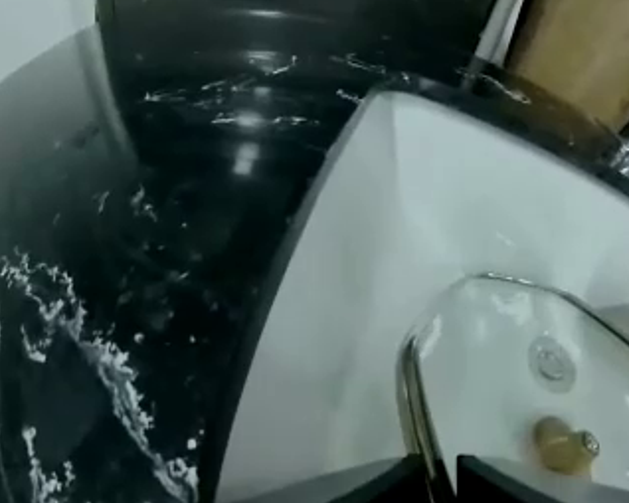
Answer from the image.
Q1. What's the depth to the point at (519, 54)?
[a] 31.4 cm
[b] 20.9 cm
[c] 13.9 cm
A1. a

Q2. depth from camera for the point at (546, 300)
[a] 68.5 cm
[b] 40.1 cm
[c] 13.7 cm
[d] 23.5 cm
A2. d

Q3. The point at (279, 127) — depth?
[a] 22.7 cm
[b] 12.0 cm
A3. b

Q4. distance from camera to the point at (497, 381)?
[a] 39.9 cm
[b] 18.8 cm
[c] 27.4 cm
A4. b

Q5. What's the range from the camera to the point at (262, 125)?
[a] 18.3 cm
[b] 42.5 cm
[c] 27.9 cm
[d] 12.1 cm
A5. d

